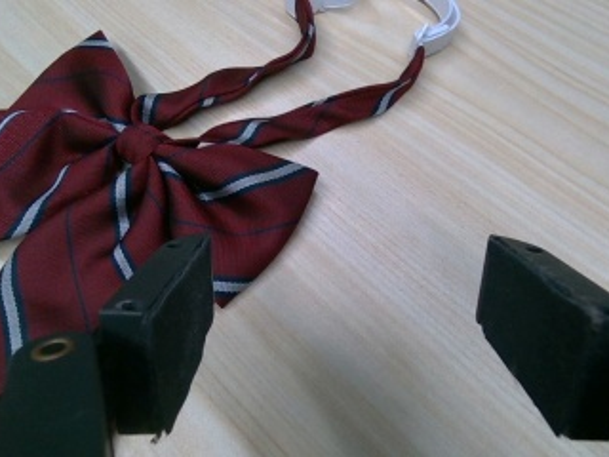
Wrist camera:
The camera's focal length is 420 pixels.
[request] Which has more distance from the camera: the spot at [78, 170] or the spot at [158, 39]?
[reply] the spot at [158, 39]
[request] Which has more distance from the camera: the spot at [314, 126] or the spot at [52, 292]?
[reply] the spot at [314, 126]
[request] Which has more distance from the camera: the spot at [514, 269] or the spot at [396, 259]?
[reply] the spot at [396, 259]
